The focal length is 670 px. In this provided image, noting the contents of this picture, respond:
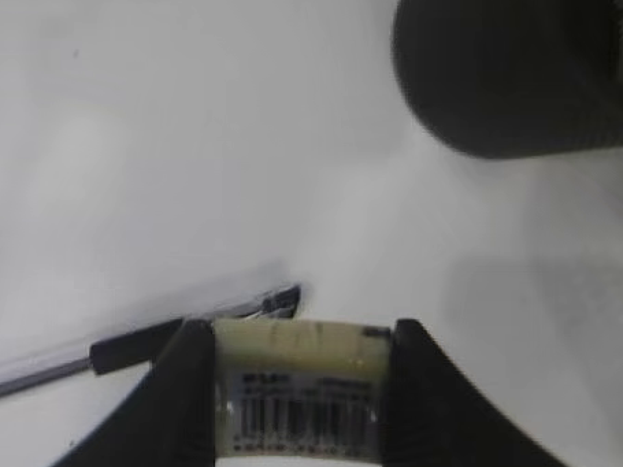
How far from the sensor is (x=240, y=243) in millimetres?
229

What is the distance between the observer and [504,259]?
9.60 inches

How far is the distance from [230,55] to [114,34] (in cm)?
3.9

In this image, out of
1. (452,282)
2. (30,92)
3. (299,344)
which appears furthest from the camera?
(452,282)

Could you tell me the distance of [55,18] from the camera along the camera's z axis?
21.6 centimetres

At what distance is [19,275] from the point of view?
22.0 centimetres

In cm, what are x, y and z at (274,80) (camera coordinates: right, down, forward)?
(-1.3, -5.3, 22.7)

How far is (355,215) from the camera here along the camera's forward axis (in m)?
0.23

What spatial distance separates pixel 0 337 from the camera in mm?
220

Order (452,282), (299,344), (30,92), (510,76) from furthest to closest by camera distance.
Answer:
(452,282) > (30,92) > (510,76) > (299,344)

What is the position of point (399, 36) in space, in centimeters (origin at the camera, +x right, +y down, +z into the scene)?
(2.7, -6.1, 20.5)

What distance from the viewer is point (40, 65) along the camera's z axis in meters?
0.22

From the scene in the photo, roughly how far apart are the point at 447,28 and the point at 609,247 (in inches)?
5.10

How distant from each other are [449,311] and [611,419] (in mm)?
73

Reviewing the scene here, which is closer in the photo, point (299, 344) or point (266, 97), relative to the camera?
point (299, 344)

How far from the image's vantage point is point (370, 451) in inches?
4.42

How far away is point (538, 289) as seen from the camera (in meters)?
0.25

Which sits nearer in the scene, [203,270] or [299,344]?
[299,344]

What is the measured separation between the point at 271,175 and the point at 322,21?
0.184 ft

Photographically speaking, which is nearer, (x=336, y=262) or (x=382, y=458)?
(x=382, y=458)

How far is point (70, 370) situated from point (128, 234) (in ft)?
0.15

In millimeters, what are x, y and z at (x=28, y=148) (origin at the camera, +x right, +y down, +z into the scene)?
(-92, -28, 217)

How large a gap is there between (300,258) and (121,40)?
9.4cm
